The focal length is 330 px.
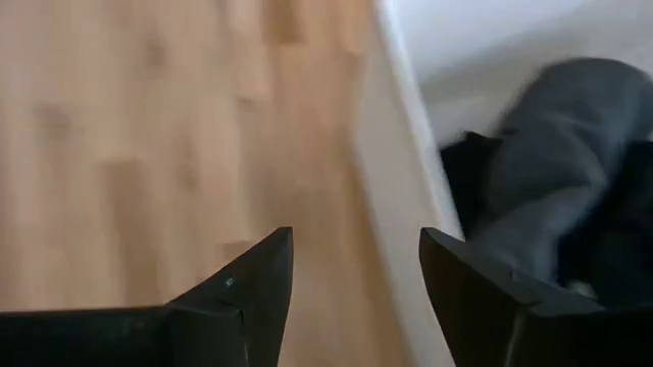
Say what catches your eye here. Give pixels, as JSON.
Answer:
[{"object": "dark grey garment", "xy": [552, 174]}]

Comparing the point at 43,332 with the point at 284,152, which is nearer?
the point at 43,332

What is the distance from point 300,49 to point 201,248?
0.233 m

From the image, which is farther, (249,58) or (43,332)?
(249,58)

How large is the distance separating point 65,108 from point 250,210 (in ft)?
0.692

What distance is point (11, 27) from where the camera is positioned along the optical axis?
1.086 feet

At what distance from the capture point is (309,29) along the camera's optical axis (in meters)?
0.359

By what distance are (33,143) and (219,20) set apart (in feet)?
0.730

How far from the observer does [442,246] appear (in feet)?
0.295

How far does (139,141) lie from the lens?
1.099 ft

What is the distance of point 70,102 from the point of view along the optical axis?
331 millimetres

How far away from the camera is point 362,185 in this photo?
1.164 feet

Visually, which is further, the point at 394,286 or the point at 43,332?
the point at 394,286

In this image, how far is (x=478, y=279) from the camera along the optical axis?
73 mm

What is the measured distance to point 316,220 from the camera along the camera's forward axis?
13.70 inches

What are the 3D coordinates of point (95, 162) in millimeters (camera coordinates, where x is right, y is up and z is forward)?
(-237, 23, 329)

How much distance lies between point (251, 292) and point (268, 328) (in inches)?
0.66

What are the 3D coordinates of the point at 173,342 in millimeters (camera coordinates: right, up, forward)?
(-18, -18, 37)
